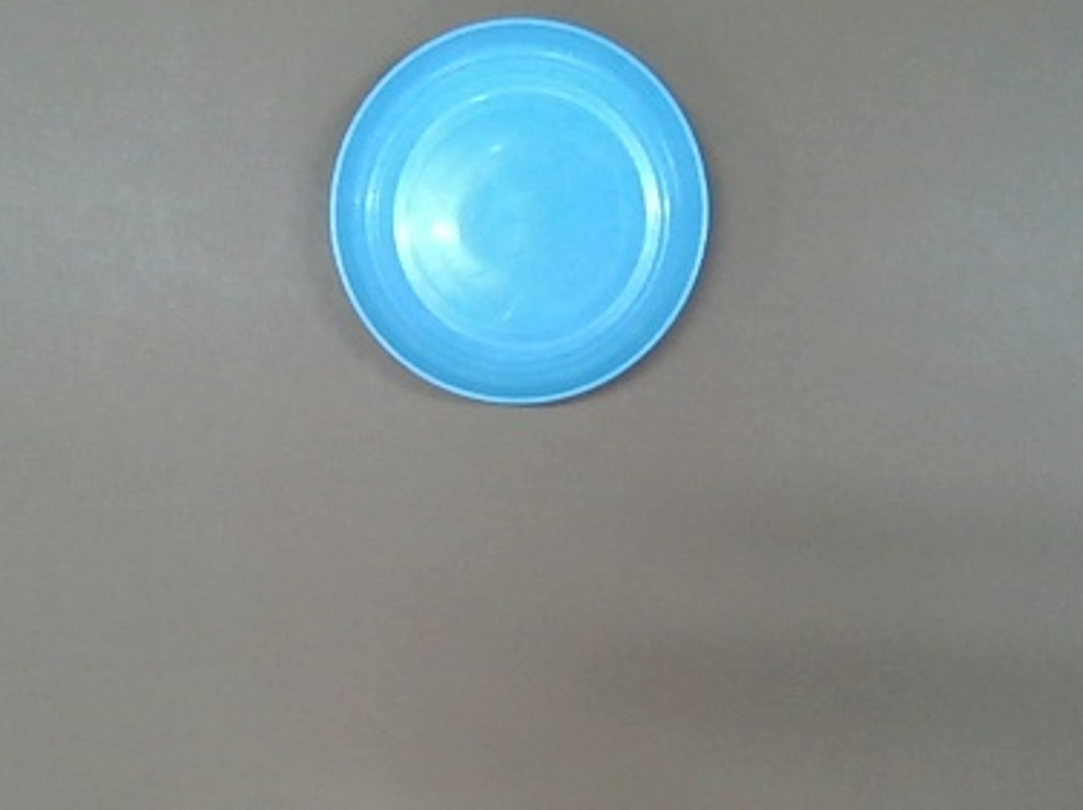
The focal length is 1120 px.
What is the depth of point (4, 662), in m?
0.66
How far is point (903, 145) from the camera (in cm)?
60.0
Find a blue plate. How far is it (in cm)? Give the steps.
Position in the image: (521, 211)
Edges: (519, 18), (519, 403)
Size in the image = 403 − 18 = 385 px
Physical size ≈ 20.0 cm
Distance from the camera = focal length × physical size ÷ size in the image = 1120 × 20.0 ÷ 385 = 58.2 cm
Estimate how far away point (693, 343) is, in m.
0.62
